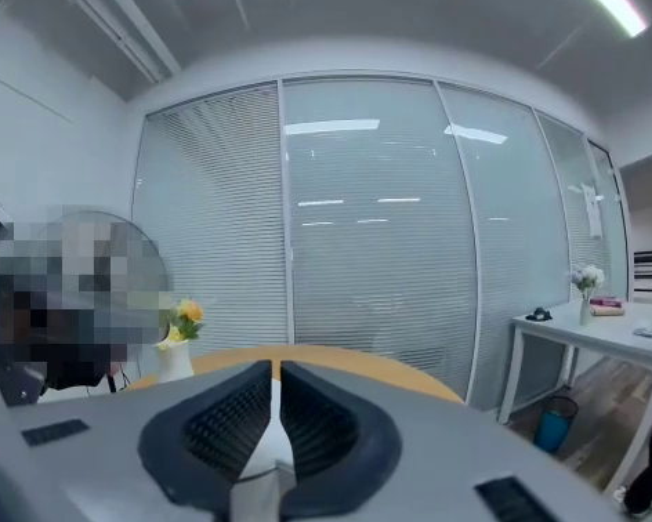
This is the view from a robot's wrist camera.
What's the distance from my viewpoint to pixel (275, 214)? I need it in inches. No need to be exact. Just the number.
41

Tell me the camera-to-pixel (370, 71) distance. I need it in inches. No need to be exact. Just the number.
43

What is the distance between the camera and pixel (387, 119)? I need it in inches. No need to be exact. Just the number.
43

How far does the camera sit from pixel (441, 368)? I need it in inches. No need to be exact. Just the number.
43

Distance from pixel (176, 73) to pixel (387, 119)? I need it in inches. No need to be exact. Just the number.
62

